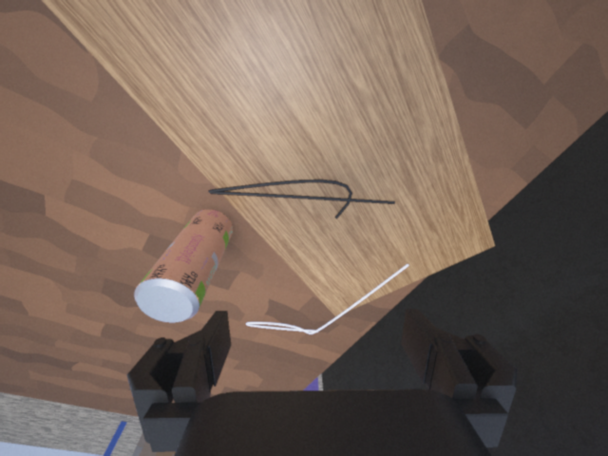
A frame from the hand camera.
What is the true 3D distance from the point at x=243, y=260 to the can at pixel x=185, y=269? It's about 14.2 centimetres.
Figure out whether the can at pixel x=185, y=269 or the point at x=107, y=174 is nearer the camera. The can at pixel x=185, y=269 is closest.
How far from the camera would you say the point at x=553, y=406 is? Close to 38.0 centimetres.
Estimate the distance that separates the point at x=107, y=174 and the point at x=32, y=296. My estimate is 28.4 centimetres.
